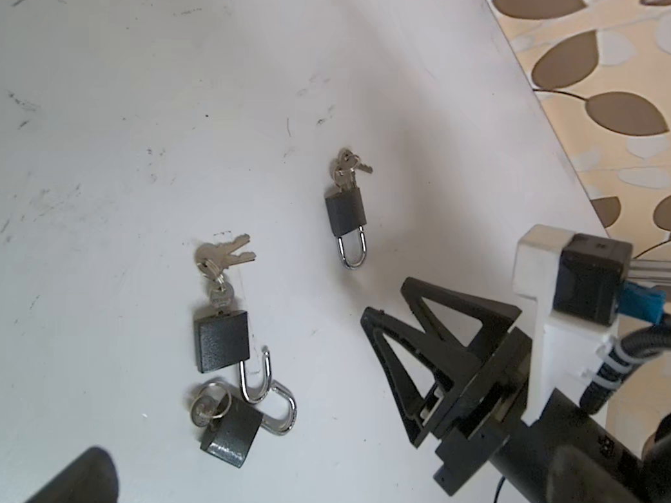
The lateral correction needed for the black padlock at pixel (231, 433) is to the left.
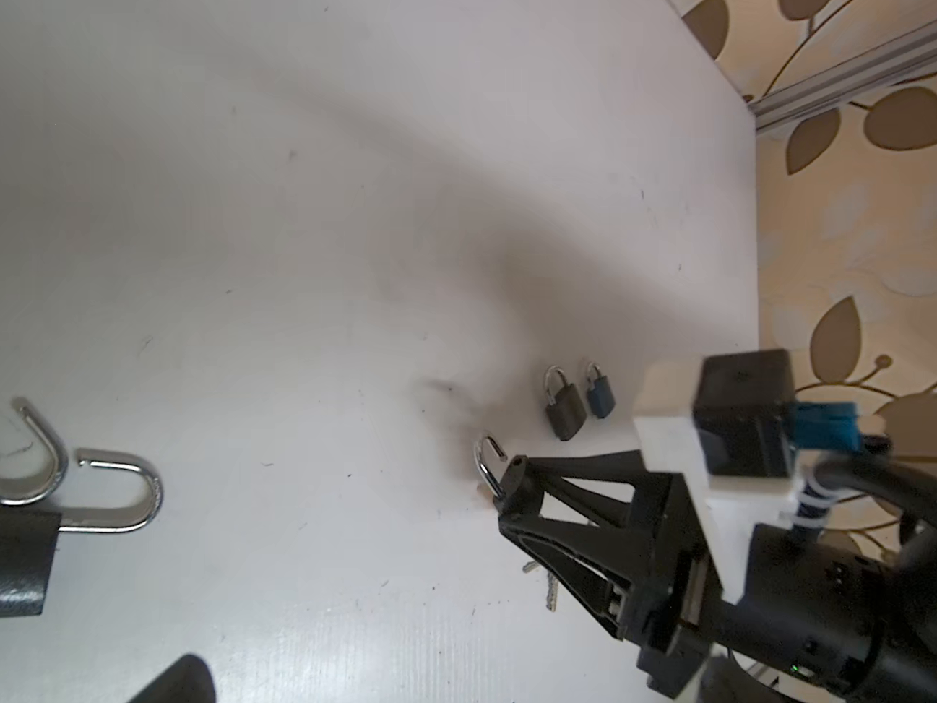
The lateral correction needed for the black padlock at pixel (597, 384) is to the right.
